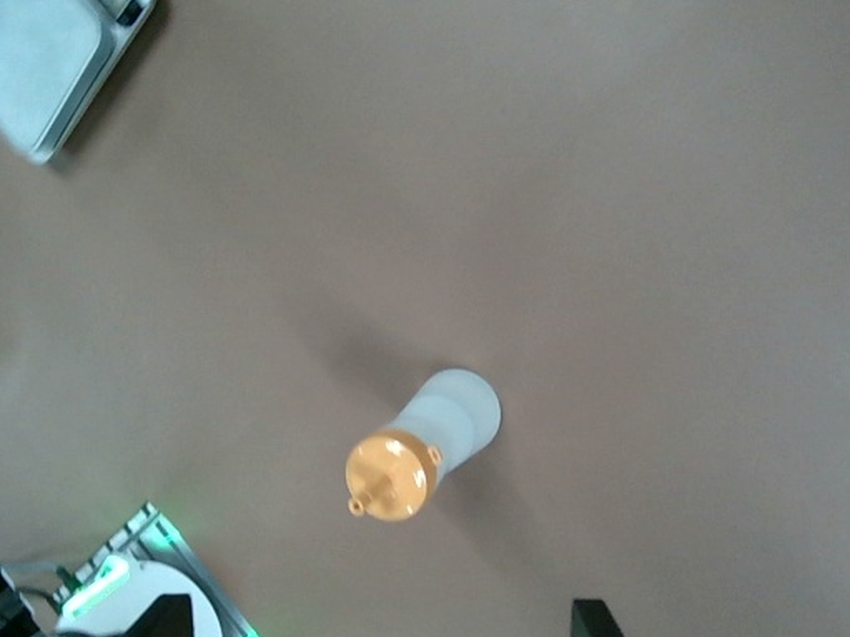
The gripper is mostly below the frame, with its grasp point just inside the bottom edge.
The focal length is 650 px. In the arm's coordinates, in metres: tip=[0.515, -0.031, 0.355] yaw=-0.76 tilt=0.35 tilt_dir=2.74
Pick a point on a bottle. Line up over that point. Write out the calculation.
Bottle: at (423, 451)
Spot straight below the gripper: (560, 350)
Gap right in the image: about -0.062 m
Gap up in the image: about -0.037 m
Image right, in the arm's axes = (cos(yaw), sin(yaw)) = (cos(-0.76), sin(-0.76)) = (0.725, -0.689)
Image up, in the arm's axes = (-sin(yaw), cos(yaw)) = (0.689, 0.725)
Move = gap right * image right + gap up * image up = -0.062 * (0.725, -0.689) + (-0.037) * (0.689, 0.725) = (-0.070, 0.016) m
Goal = tip + move = (0.515, -0.031) + (-0.070, 0.016) = (0.445, -0.015) m
Length of the move = sqrt((-0.070)^2 + 0.016^2) = 0.072 m
Lined up before the move (within 0.02 m)? 0.072 >= 0.02, so no
